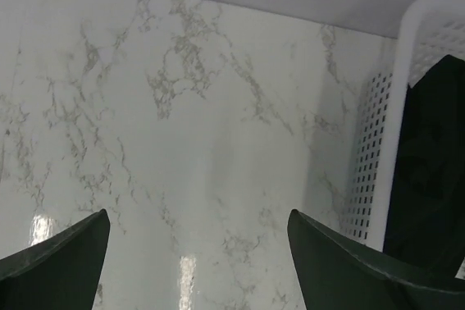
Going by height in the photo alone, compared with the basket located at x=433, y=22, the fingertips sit lower.
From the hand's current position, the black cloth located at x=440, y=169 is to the right.
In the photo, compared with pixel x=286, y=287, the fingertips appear higher.
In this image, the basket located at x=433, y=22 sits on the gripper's right.
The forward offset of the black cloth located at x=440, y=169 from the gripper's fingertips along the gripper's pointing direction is 82 millimetres.
